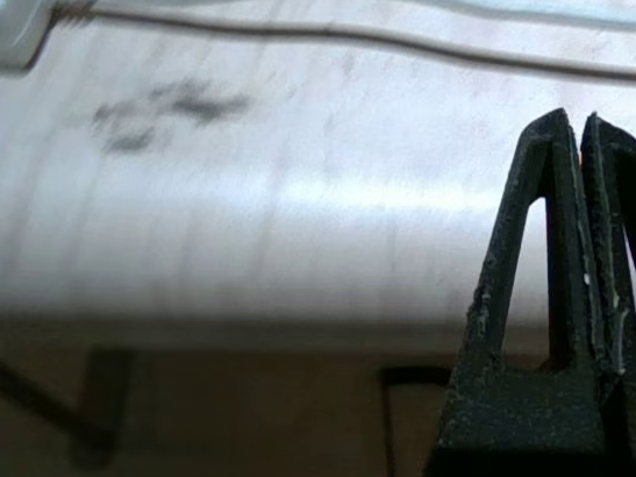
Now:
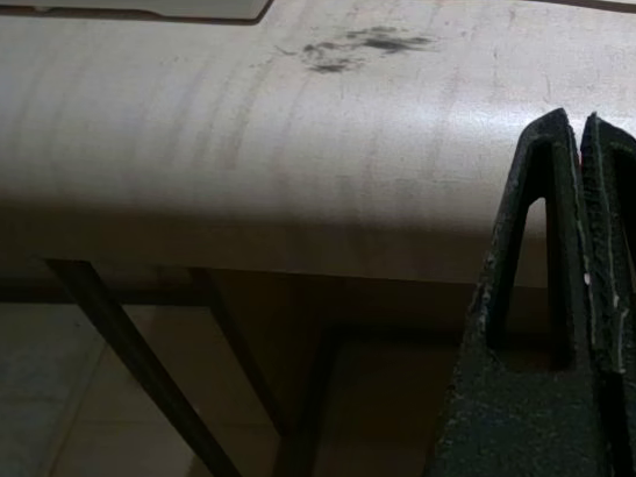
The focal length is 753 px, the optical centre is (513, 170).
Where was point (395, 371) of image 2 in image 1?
hidden
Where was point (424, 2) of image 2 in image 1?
[244, 45]
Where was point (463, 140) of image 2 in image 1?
[294, 238]
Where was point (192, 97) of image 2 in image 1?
out of view
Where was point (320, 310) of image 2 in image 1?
hidden
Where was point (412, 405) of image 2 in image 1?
hidden
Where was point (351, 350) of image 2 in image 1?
hidden
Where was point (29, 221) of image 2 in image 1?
out of view
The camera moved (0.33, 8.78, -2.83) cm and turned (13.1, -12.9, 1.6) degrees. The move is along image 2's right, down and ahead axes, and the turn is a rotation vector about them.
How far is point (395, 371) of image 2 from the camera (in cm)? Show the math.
Same point in image 1: hidden, so can't triangulate
Depth by eye ~ 114.4 cm
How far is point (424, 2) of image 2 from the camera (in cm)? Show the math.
Same point in image 1: (244, 45)
Lens distortion: small
Corrected for the turn = (244, 45) rotated by (-13.1, 12.9, -1.6) degrees = (425, 226)
Disparity in y = 226 - 2 = 224 px
Pixels from centre = 226 - 170 = 56 px
Depth = (focal length * move down - pixels from centre * move ahead) / disparity = (753 * 8.78 - 56 * (-2.83)) / 224 = (6611.34 - (-158.48)) / 224 = 6769.82 / 224 = 30.2 cm
